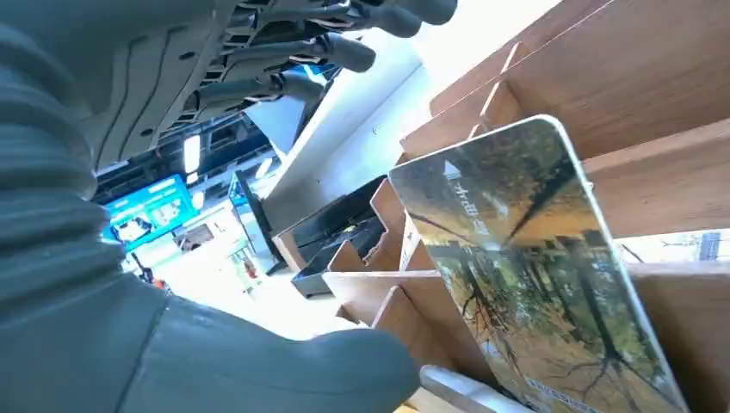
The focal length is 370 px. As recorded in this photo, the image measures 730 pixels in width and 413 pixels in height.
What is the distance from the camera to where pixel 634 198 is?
12.7 centimetres

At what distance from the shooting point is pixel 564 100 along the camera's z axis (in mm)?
146

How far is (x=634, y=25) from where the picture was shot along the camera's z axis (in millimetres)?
117

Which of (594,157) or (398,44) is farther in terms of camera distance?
(398,44)

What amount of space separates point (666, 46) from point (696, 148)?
0.033 metres

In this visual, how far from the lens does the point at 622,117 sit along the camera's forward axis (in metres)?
0.136

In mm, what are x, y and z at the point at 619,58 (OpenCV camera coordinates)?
(84, -53, 126)

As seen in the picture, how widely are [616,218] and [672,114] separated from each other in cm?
3.9

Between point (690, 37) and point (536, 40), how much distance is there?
68 millimetres

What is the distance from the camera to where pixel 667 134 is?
12.9cm

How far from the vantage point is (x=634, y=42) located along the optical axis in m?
0.120

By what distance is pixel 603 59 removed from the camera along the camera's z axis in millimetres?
129

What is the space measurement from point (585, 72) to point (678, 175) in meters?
0.048

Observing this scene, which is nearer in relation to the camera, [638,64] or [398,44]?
[638,64]

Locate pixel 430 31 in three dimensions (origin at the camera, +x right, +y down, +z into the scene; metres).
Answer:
(0.050, -0.161, 0.327)

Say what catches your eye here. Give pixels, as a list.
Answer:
- wooden-brown dividers (414, 285)
- card (538, 275)

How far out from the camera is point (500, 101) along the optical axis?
0.153 metres
